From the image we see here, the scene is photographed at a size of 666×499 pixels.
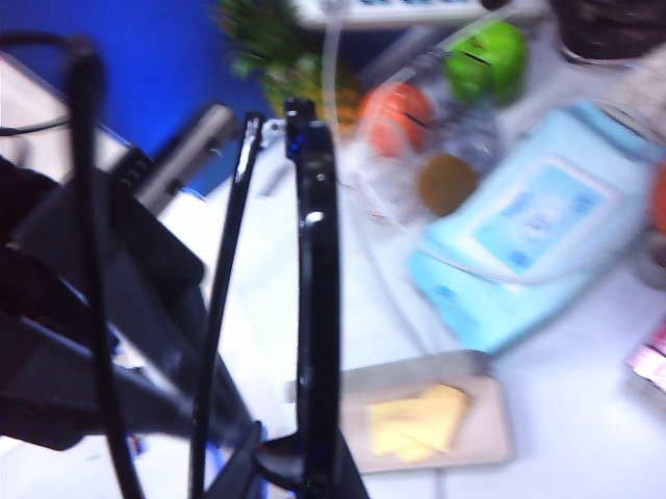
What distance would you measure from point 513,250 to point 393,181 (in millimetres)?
144

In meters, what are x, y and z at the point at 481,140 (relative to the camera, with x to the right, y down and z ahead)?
(0.145, -0.109, 0.484)

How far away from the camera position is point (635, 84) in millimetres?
403

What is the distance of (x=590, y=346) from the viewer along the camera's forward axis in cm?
36.9

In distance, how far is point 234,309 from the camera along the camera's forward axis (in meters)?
0.552

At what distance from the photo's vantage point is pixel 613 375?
1.162ft

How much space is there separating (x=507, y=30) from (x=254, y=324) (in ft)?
1.306

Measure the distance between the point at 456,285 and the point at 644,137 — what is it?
19.2 centimetres

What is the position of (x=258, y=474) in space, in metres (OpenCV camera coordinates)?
(-0.014, 0.039, 0.082)

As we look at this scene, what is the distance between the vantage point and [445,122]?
50.8 cm

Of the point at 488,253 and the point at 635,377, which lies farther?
the point at 488,253

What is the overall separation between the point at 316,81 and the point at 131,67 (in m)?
0.195

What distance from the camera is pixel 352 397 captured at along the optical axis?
435 millimetres

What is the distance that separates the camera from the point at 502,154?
0.472 m

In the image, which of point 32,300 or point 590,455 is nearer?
point 32,300

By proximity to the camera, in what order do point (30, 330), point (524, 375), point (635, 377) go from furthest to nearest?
point (524, 375), point (635, 377), point (30, 330)

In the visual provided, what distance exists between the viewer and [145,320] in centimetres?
12.8
